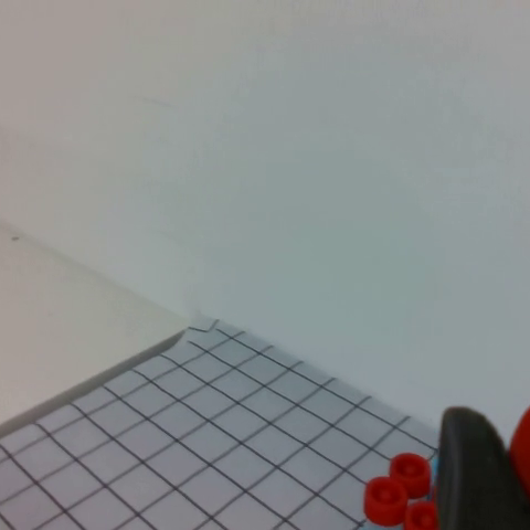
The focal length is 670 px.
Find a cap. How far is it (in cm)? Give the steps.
Pixel: (385, 496)
Edges: (364, 501), (406, 501)
Span in the image = 406 − 364 = 42 px
Actual span ≈ 2.7 cm
Distance = focal length × actual span ÷ span in the image = 670 × 2.7 ÷ 42 = 43.1 cm
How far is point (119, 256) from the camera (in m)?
0.923
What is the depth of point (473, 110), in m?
0.515
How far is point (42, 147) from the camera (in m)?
0.947
